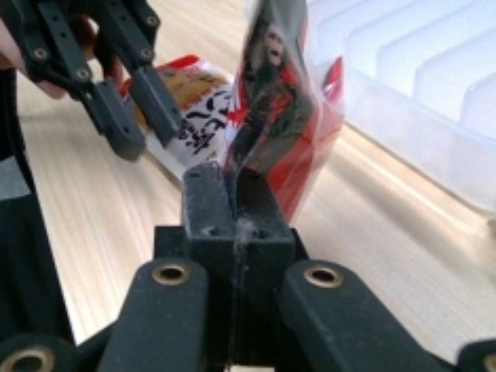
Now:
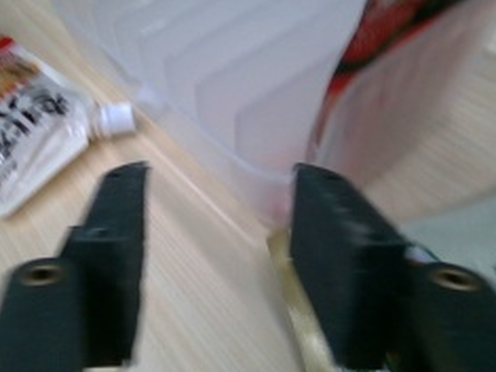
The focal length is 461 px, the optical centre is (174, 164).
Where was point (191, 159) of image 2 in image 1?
[387, 154]
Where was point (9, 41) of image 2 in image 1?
[196, 58]
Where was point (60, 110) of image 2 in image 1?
hidden
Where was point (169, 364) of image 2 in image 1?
hidden
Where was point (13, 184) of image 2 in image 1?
hidden
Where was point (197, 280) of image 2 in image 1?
[407, 259]
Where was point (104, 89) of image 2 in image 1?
hidden
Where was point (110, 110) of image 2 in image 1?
hidden
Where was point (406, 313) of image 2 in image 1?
on the gripper
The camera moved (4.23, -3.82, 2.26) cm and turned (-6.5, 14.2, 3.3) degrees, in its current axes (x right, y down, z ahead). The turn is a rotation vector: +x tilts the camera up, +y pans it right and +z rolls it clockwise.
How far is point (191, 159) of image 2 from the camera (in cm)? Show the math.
In image 1: (387, 154)
Lens distortion: small
With the camera's turn undone = (387, 154) rotated by (6.5, -14.2, -3.3) degrees = (259, 96)
Shift in x = 259 - 191 = 68 px
Pixels from centre = 259 - 174 = 85 px
Depth = (focal length * move right - pixels from centre * move ahead) / shift = (461 * 4.23 - 85 * 2.26) / 68 = (1950.03 - 192.1) / 68 = 1757.93 / 68 = 25.9 cm
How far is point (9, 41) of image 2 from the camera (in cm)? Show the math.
In image 1: (196, 58)
Lens distortion: small
With the camera's turn undone = (196, 58) rotated by (6.5, -14.2, -3.3) degrees = (71, 0)
Shift in x = 71 - 9 = 62 px
Pixels from centre = 71 - 174 = -103 px
Depth = (focal length * move right - pixels from centre * move ahead) / shift = (461 * 4.23 - (-103) * 2.26) / 62 = (1950.03 - (-232.78)) / 62 = 2182.81 / 62 = 35.2 cm
